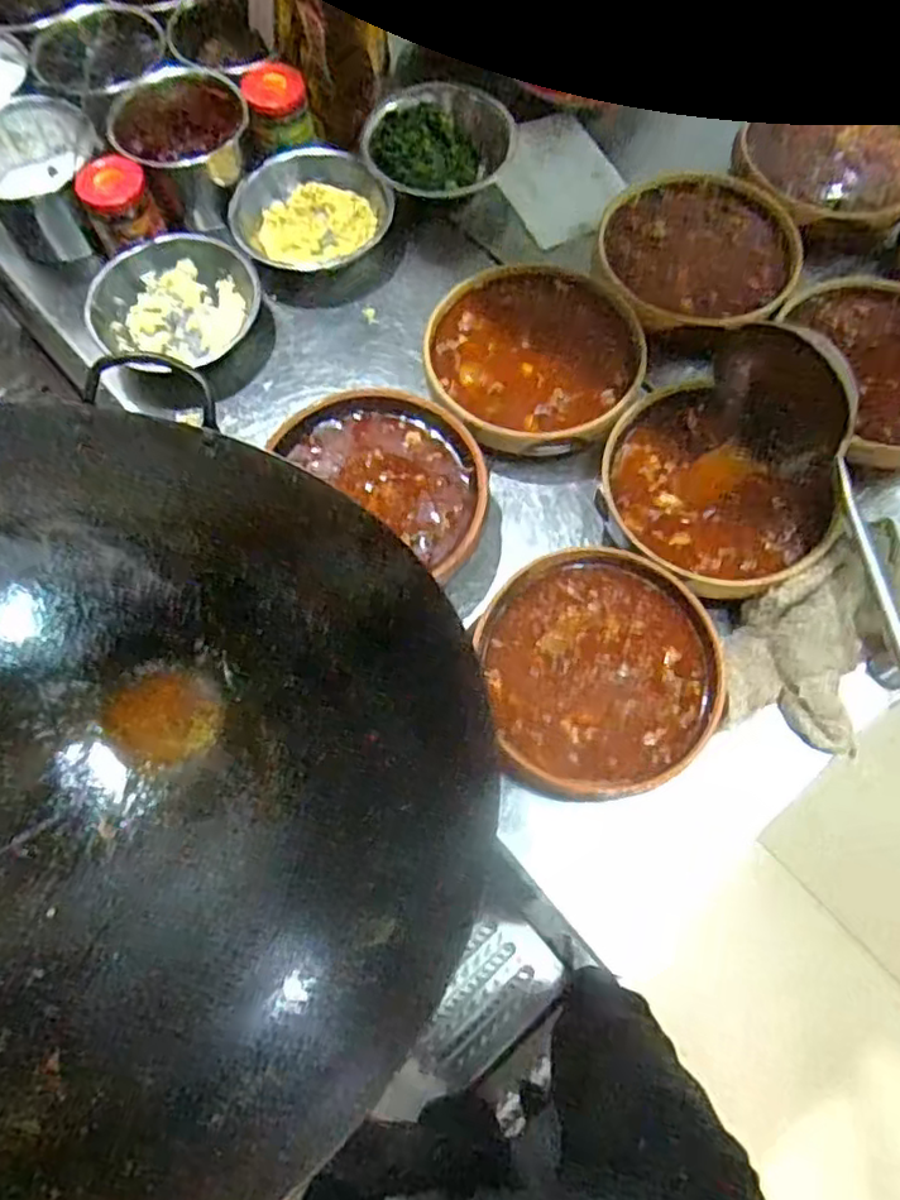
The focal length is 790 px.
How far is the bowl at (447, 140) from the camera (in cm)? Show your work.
Opposite edges: (359, 140), (514, 140)
True size ≈ 16.9 cm
Apparent size = 514 - 359 = 155 px
Depth = focal length × true size / apparent size = 790 × 16.9 / 155 = 86.1 cm
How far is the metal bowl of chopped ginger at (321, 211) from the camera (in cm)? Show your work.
Opposite edges: (228, 210), (395, 210)
True size ≈ 17.7 cm
Apparent size = 395 - 228 = 167 px
Depth = focal length × true size / apparent size = 790 × 17.7 / 167 = 83.7 cm
